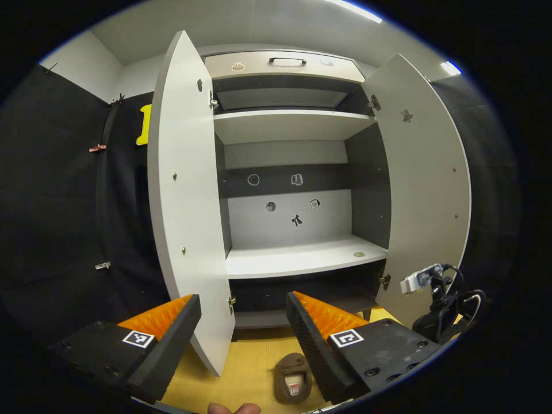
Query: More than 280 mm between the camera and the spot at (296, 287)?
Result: yes
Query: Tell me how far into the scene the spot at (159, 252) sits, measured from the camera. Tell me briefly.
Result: Its depth is about 149 mm.
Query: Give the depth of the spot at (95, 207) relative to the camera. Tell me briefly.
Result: Depth: 567 mm.
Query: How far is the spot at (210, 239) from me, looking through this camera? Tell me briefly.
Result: The spot at (210, 239) sits about 309 mm away.
